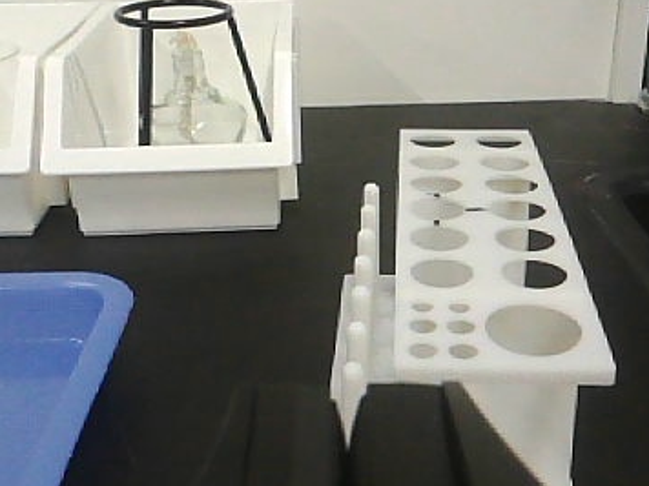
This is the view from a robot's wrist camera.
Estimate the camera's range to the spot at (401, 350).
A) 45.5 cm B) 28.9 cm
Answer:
B
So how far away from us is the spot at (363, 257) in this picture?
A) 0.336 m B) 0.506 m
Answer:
A
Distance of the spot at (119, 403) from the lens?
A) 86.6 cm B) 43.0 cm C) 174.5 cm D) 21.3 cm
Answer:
B
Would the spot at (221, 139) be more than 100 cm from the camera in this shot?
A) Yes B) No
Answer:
B
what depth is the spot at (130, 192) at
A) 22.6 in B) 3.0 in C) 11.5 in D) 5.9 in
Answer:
A
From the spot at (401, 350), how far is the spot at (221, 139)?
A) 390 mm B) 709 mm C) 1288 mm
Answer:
A
